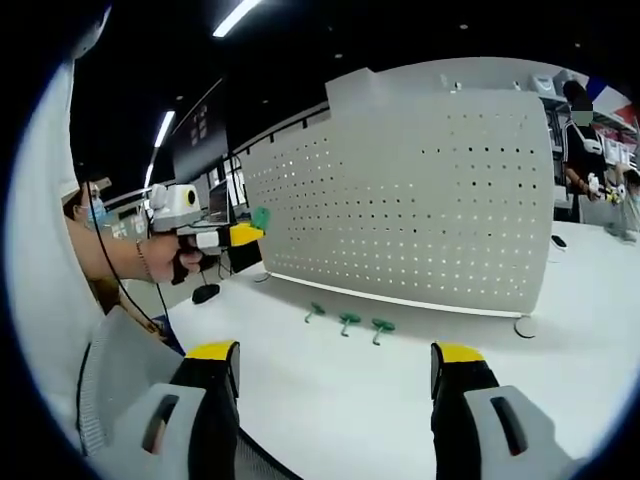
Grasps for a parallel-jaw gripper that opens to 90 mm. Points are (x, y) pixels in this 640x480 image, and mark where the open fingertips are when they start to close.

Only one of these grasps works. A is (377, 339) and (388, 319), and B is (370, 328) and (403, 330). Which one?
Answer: A

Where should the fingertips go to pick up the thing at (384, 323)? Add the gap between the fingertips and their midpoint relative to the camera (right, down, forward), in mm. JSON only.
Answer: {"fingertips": [[378, 339], [387, 318]], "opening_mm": 56, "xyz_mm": [89, 143, 338]}

